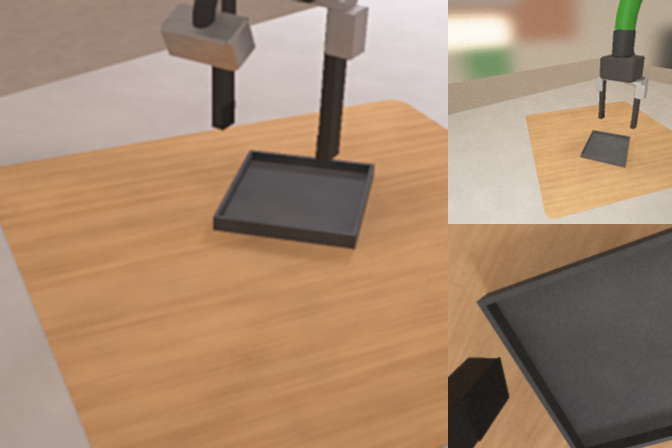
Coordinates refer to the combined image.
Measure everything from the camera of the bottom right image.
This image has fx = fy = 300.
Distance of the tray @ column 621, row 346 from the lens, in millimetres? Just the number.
159
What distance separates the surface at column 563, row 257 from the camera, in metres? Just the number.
0.146
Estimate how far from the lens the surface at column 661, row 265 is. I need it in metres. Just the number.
0.132
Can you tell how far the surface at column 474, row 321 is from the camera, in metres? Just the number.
0.177
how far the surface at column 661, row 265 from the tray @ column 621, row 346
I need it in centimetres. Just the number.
4.9
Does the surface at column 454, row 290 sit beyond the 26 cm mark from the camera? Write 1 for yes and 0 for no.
0
